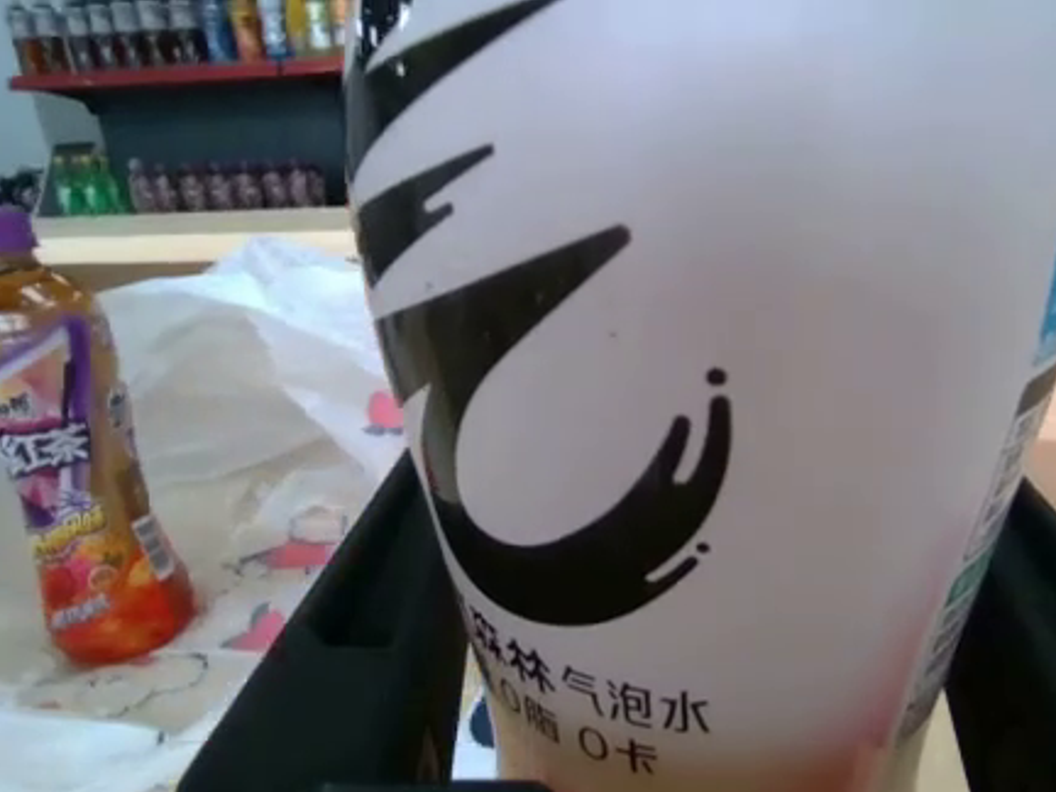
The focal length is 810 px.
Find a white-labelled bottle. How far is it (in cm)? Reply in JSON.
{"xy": [688, 416], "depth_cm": 6.1}
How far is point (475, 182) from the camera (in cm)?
5.8
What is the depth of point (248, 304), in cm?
41.4
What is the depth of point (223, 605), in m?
0.437
